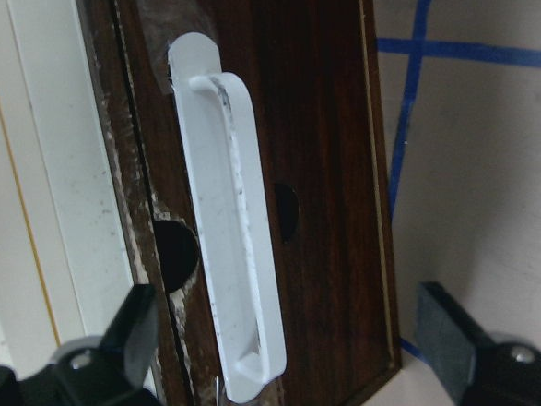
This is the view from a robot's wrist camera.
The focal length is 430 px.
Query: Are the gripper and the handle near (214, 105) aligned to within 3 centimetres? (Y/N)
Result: N
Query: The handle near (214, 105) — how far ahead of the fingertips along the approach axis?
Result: Roughly 7.0 centimetres ahead of the tips.
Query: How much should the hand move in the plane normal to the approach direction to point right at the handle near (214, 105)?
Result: The gripper should go 3.3 centimetres to the left and 6.4 centimetres up.
